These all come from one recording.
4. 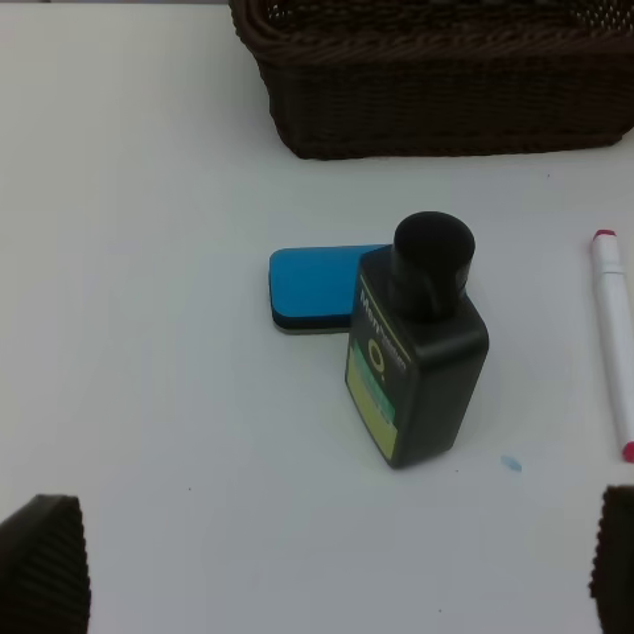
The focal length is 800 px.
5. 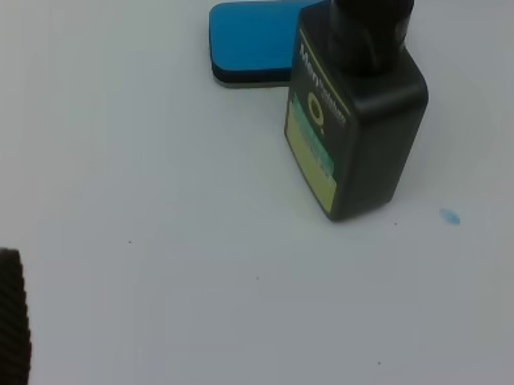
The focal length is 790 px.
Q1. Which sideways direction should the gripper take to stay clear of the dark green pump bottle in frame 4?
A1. left

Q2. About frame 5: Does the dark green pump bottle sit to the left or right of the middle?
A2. right

